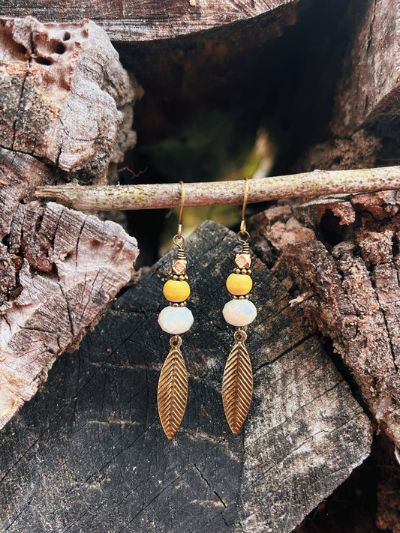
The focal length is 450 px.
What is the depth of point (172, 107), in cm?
16.5
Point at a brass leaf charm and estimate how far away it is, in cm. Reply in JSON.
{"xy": [172, 389], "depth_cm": 12.3}
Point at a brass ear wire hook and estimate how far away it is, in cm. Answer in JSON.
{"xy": [243, 222], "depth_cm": 13.1}
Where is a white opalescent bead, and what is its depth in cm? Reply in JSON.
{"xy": [175, 319], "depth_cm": 12.2}
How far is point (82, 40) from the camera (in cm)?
12.0
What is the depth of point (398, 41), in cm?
12.1
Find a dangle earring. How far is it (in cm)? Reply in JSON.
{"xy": [175, 327], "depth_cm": 12.2}
